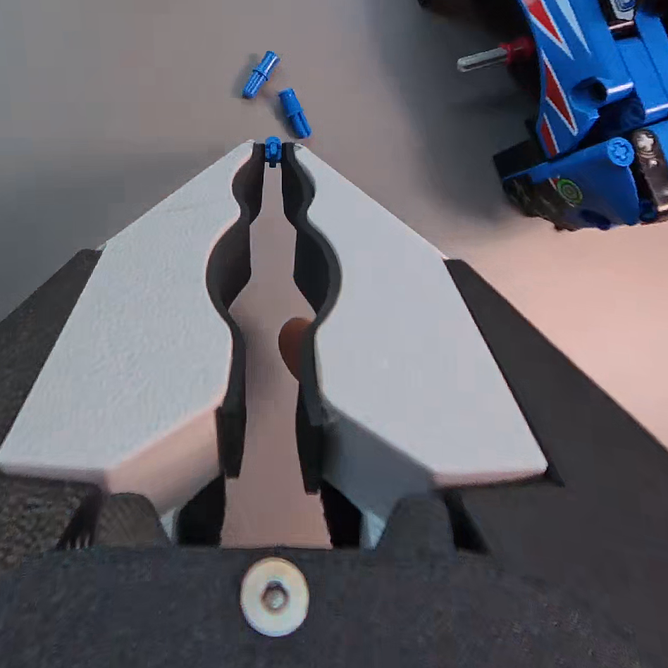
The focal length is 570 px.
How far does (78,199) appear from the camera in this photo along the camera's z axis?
150 millimetres

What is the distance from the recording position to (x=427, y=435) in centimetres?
7.4

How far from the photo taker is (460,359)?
8.2 centimetres

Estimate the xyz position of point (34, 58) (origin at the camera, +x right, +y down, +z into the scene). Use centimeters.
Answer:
(-8.7, -8.0, 14.3)

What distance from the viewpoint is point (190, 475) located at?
0.075 metres

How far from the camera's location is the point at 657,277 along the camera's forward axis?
202mm

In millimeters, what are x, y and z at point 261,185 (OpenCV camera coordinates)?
(-16, -33, 119)

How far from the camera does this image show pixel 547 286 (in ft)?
0.627

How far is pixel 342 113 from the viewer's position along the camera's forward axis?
17.0cm

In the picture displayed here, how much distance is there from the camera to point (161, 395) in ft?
0.242

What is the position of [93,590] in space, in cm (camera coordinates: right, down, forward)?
(-2.2, 2.1, 5.5)

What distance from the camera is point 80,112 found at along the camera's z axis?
0.486 feet
